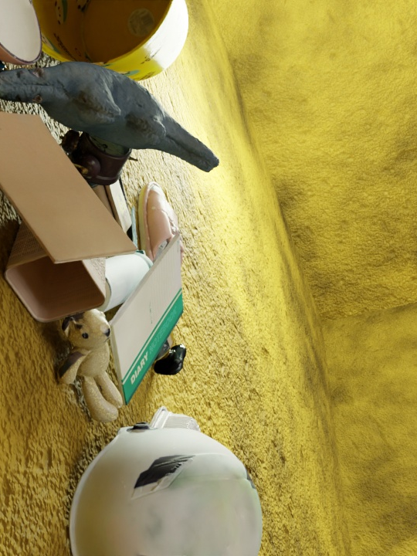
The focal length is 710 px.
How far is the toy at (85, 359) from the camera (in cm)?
84.7
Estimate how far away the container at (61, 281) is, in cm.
80.7
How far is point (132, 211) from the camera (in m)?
1.161
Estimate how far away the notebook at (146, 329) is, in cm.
99.6
